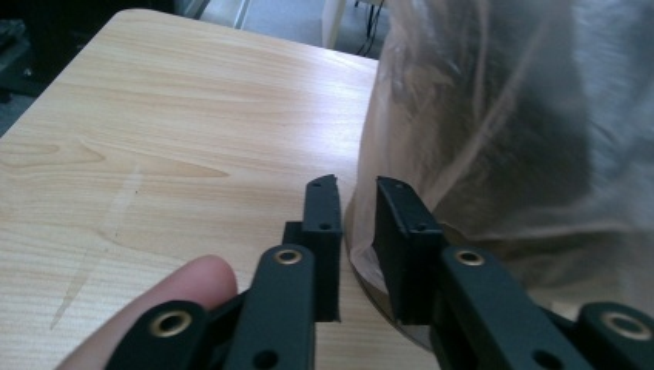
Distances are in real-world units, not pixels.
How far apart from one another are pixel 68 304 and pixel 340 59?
0.30m

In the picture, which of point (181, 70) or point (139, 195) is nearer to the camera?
point (139, 195)

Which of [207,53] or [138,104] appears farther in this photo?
[207,53]

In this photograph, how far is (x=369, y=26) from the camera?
6.416 feet

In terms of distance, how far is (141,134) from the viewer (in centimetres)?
21.9

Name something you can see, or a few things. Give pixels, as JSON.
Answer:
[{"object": "clear bag", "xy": [500, 131]}]

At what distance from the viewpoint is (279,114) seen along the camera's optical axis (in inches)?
10.54

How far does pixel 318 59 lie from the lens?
34.0 centimetres

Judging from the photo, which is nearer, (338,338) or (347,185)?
(338,338)

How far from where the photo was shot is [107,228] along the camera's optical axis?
0.567 feet

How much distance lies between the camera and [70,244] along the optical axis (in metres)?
0.16

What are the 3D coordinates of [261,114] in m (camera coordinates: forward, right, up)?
(0.262, -0.051, 0.055)

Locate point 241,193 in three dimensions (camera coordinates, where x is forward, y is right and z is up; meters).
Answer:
(0.208, -0.053, -0.005)

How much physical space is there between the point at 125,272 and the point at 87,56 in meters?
0.19

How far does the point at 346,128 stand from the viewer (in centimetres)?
27.7

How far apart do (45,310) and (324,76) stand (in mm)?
266

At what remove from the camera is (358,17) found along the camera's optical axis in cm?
201.2

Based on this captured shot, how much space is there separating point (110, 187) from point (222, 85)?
0.409 feet
